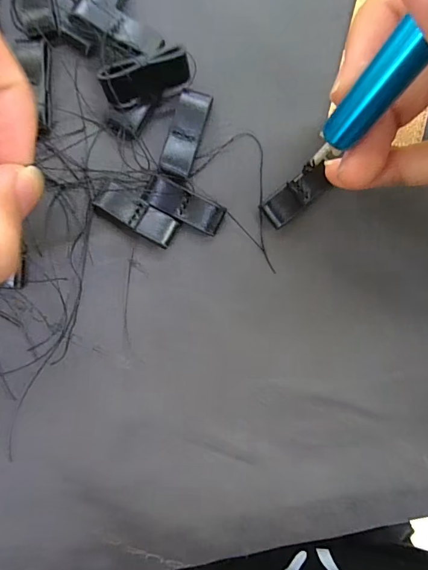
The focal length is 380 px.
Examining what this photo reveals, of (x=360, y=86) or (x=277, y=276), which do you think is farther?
(x=277, y=276)

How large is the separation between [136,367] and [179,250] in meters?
0.045

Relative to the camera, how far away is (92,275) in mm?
134

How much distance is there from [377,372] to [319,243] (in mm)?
51

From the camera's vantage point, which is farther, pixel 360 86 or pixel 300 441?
pixel 300 441

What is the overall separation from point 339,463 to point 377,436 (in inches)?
0.67

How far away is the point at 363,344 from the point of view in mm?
139

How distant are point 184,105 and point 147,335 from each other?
8.0 cm

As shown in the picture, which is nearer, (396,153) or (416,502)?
(396,153)

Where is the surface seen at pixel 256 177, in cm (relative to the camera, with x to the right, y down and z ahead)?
(1.5, -3.8, 13.5)

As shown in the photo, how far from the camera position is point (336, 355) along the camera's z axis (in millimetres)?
141

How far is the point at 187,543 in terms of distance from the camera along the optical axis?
0.469 feet

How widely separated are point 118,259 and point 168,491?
86 millimetres

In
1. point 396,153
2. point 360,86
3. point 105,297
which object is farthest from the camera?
point 105,297

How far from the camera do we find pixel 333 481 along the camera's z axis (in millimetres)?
140

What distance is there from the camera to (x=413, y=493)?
141 millimetres

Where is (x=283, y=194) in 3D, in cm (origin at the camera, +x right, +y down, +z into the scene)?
(2.4, -3.1, 13.1)

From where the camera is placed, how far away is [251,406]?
0.143 m

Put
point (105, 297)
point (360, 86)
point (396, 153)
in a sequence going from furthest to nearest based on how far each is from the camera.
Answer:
point (105, 297) > point (396, 153) > point (360, 86)

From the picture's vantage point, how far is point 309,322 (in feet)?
0.462

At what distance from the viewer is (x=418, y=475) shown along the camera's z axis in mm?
140

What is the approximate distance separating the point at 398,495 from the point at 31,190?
0.518 feet

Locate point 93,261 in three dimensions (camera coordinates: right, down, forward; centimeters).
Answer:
(-4.2, -0.8, 13.3)
